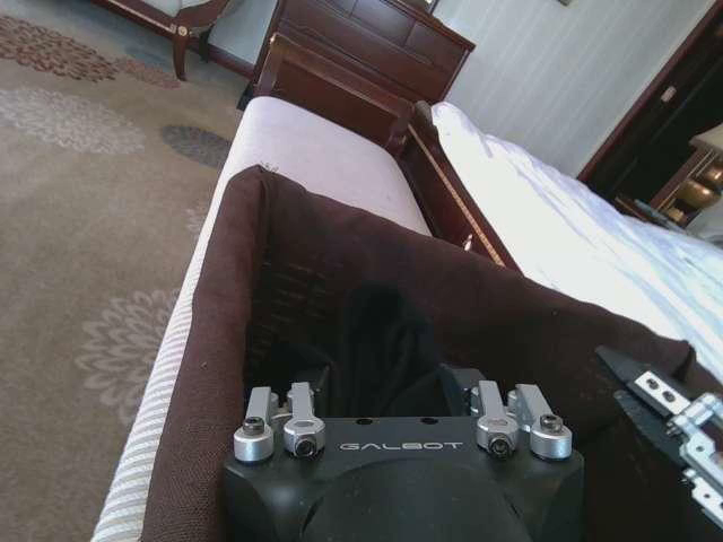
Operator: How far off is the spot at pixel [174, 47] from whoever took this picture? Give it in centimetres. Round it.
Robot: Approx. 227 centimetres.
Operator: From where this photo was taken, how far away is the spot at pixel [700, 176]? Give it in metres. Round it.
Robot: Approx. 2.51 metres.
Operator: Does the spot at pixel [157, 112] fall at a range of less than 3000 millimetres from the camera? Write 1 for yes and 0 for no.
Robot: 1
